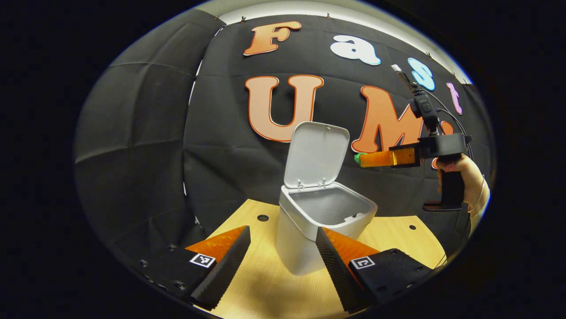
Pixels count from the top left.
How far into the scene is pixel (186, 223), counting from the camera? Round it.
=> Pixel (186, 223) appears at a camera distance of 65 cm.
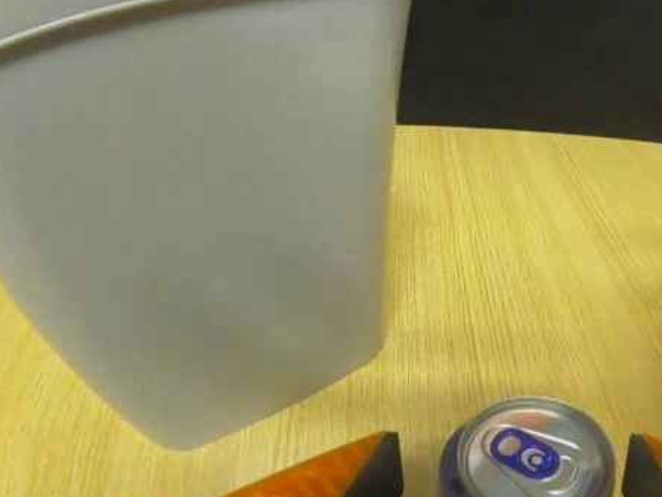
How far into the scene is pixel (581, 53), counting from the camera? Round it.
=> Pixel (581, 53) appears at a camera distance of 44 cm.
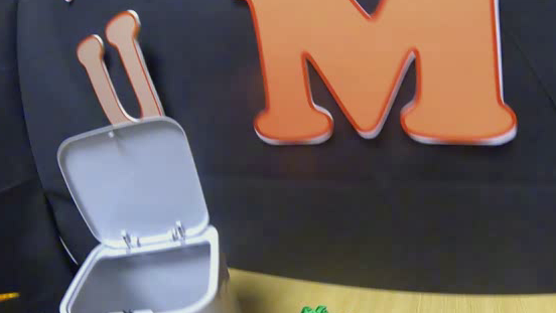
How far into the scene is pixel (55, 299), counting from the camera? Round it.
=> Pixel (55, 299) appears at a camera distance of 72 cm.
